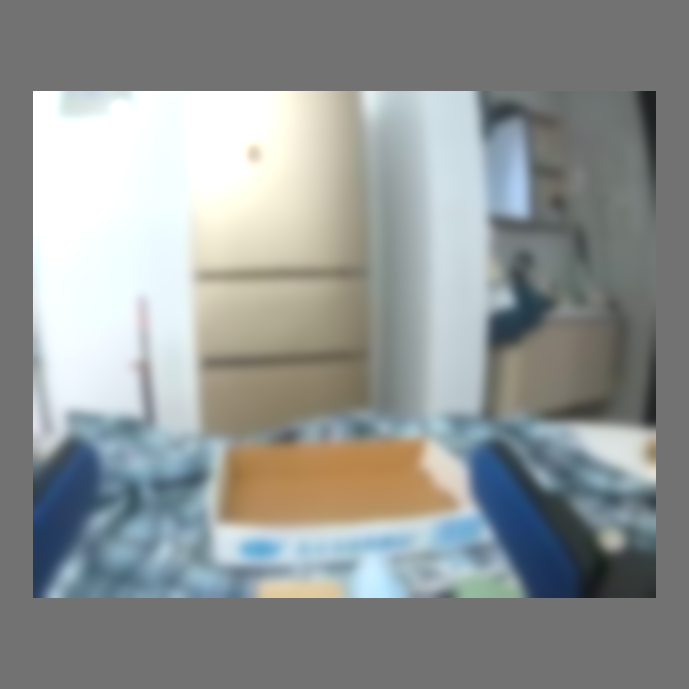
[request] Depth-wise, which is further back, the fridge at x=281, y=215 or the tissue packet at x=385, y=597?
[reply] The fridge.
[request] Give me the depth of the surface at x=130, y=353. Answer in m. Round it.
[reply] Roughly 1.6 m from the viewpoint.
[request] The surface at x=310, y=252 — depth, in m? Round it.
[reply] Close to 1.3 m.
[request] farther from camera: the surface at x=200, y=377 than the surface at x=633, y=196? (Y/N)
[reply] N.
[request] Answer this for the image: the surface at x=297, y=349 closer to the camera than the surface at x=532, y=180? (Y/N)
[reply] Y.
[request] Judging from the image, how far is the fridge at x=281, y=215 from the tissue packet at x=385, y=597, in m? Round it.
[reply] 1.2 m
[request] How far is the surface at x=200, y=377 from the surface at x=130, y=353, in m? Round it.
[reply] Roughly 0.6 m in a straight line.
